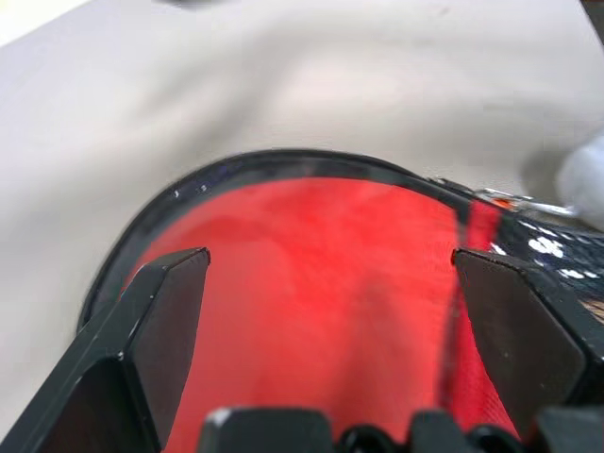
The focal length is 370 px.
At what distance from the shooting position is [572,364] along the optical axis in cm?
6.1

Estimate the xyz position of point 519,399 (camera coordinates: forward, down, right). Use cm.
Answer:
(7.2, 3.3, 4.2)

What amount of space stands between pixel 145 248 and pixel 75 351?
0.367 feet

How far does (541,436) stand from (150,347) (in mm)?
63

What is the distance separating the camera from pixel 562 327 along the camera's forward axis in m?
0.064

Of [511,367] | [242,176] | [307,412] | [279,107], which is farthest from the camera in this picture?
[279,107]

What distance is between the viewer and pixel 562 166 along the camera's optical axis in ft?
0.673

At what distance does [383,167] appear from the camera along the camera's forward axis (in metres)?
0.182

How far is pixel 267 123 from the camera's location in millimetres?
259

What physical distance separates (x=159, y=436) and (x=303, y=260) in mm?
96

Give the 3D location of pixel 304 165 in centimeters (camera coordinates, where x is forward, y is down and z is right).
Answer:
(18.5, -3.1, 0.1)

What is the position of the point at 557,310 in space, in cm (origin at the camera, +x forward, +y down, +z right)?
(6.6, 1.5, 4.5)

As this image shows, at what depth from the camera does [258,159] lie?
18.5 centimetres

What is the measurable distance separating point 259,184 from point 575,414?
14.9cm

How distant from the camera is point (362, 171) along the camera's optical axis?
0.588 feet

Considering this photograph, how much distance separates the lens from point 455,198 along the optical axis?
0.537ft

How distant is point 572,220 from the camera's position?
0.182 metres

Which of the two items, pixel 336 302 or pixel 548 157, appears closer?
pixel 336 302

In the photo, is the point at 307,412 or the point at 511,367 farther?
the point at 511,367

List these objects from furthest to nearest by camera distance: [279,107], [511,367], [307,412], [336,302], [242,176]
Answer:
[279,107] > [242,176] > [336,302] > [511,367] > [307,412]

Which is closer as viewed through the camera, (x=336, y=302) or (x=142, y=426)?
(x=142, y=426)
